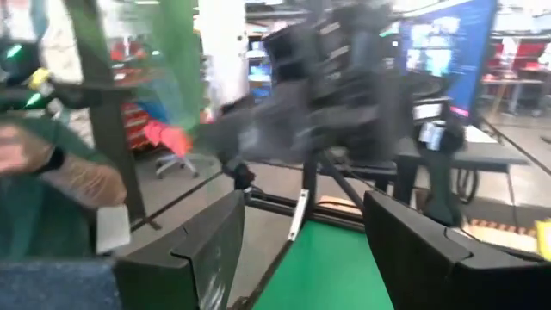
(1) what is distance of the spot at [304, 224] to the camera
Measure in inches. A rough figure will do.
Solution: 34
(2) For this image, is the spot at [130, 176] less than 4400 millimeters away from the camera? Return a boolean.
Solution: True
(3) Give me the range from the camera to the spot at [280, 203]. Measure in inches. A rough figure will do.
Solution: 37
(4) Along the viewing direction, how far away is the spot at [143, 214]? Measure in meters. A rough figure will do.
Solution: 2.34
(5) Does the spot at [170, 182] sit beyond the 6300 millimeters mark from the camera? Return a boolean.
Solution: False
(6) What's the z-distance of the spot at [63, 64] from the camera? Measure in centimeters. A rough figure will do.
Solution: 153
